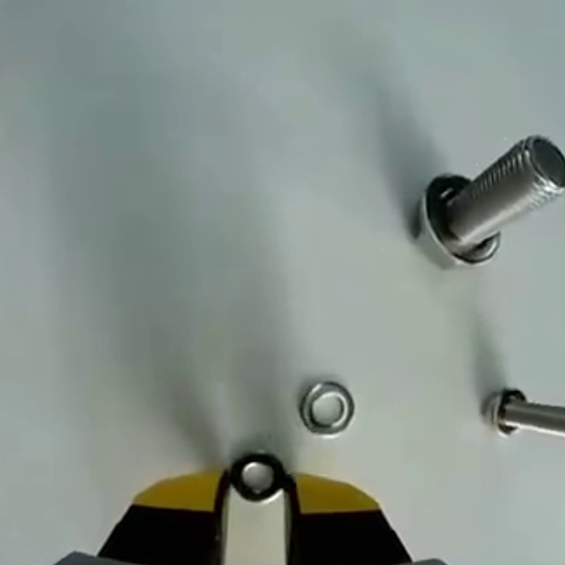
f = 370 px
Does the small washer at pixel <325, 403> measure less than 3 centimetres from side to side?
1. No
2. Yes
2
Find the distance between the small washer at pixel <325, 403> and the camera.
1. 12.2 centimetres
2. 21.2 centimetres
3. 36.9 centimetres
1
